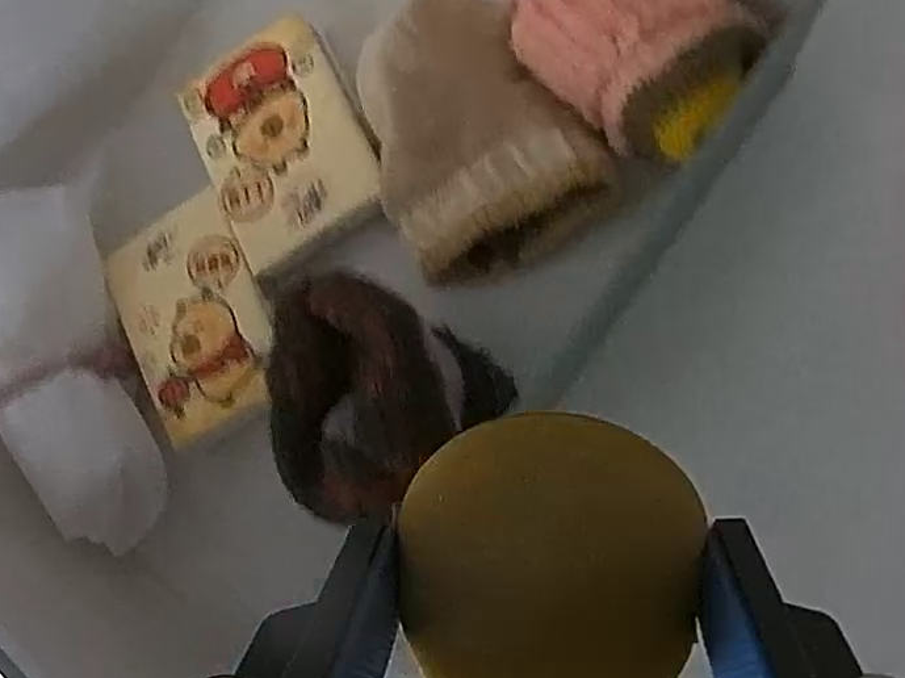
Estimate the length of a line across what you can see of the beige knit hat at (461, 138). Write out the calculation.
True size ≈ 8.9 cm
Edges: (381, 27), (545, 253)
Size in the image = √((545 − 381)² + (253 − 27)²) = 279 px
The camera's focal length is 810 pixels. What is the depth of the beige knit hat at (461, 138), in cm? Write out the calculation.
Distance from the camera = focal length × true size ÷ size in the image = 810 × 8.9 ÷ 279 = 25.8 cm
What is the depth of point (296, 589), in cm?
26.8
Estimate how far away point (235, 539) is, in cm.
27.0
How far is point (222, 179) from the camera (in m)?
0.255
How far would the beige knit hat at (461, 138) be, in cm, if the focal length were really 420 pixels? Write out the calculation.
Distance from the camera = focal length × true size ÷ size in the image = 420 × 8.9 ÷ 279 = 13.4 cm
